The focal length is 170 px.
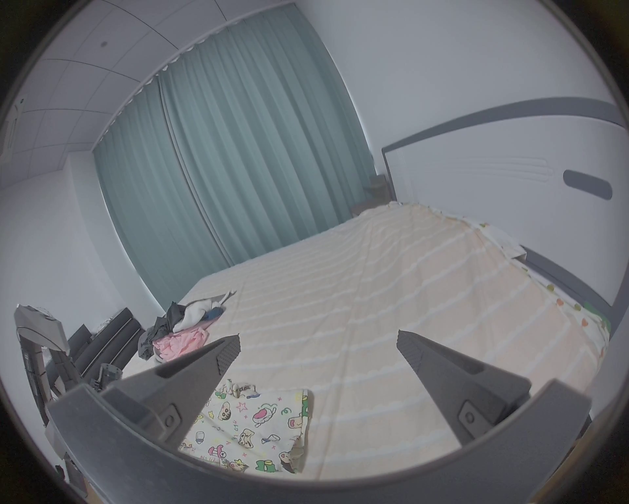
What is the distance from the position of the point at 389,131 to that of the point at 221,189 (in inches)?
59.39

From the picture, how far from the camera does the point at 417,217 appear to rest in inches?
26.26

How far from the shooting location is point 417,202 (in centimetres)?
95.0

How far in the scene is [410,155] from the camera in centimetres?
81.8

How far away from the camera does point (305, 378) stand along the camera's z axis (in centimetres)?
35.0

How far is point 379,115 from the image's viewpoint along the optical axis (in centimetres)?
94.6

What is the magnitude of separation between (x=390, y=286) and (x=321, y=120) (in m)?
1.548

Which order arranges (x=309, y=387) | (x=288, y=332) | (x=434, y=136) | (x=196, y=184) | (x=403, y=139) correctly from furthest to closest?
(x=196, y=184) > (x=403, y=139) > (x=434, y=136) > (x=288, y=332) > (x=309, y=387)

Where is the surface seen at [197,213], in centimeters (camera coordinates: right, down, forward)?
(-121.6, -40.1, 152.1)

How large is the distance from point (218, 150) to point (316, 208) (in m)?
1.107

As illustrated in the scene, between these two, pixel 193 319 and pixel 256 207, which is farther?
pixel 256 207

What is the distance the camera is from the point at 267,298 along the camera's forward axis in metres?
0.761

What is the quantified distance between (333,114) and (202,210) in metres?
1.586

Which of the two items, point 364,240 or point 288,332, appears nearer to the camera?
point 288,332

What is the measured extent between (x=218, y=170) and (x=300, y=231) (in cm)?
100.6

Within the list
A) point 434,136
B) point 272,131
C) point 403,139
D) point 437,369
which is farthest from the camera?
point 272,131

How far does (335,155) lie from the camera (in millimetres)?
1445

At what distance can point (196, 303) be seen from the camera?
0.695 metres

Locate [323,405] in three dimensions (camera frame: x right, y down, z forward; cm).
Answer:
(1.8, 31.5, 27.6)

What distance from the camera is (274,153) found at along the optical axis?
1.367 meters

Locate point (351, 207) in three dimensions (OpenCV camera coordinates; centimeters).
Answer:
(37.2, -45.1, 166.7)

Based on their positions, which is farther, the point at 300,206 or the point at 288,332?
the point at 300,206

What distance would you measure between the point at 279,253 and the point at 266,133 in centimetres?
107.7
